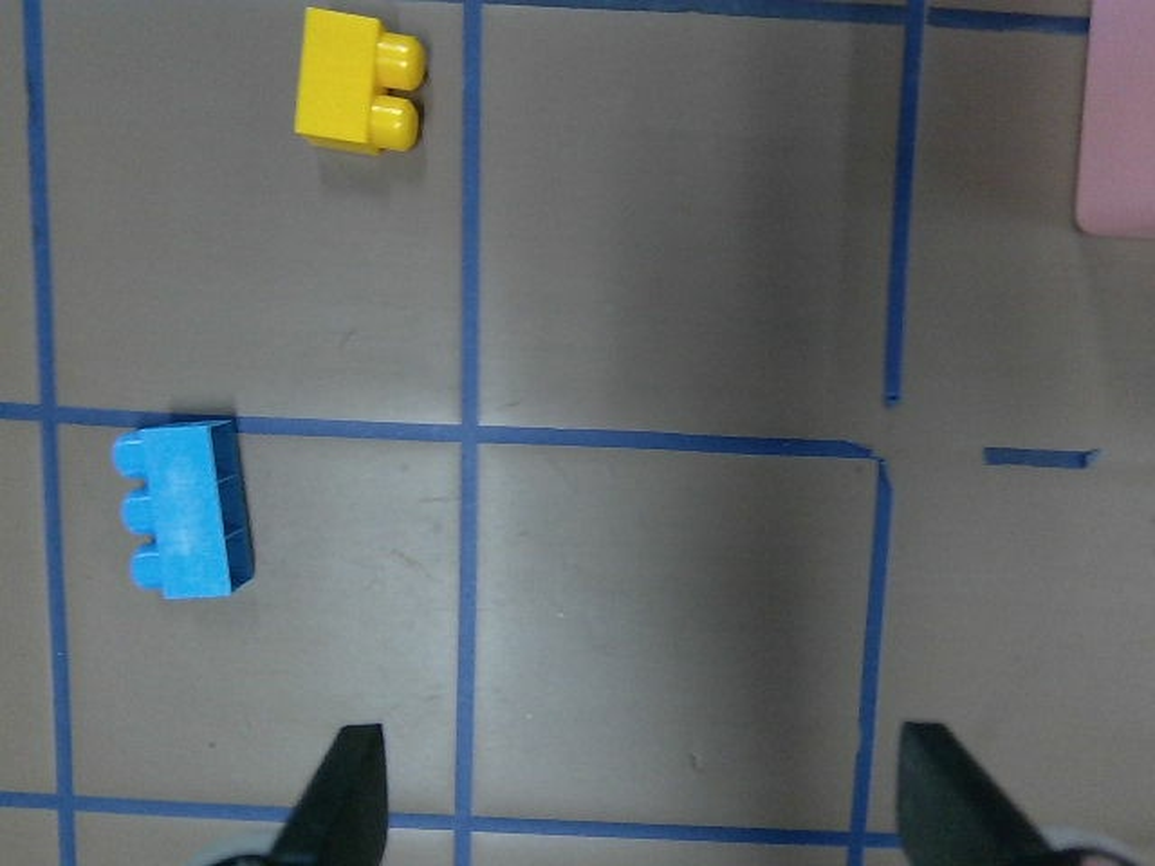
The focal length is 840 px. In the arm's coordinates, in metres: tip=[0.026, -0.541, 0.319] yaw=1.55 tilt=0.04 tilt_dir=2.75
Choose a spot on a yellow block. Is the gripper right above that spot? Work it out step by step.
Yellow block: at (351, 58)
Spot straight below the gripper: (599, 495)
Error right in the image ≈ -0.123 m
Error up in the image ≈ 0.232 m
Image right, in the arm's axes = (cos(yaw), sin(yaw)) = (cos(1.55), sin(1.55)) = (0.021, 1.000)
Image up, in the arm's axes = (-sin(yaw), cos(yaw)) = (-1.000, 0.021)
Move = error right × image right + error up × image up = -0.123 × (0.021, 1.000) + 0.232 × (-1.000, 0.021) = (-0.235, -0.118) m
New position = tip + move = (0.026, -0.541) + (-0.235, -0.118) = (-0.209, -0.659) m
Distance to move = √((-0.235)² + (-0.118)²) = 0.263 m
Lined up (within 0.02 m)? 0.263 ≥ 0.02, so no
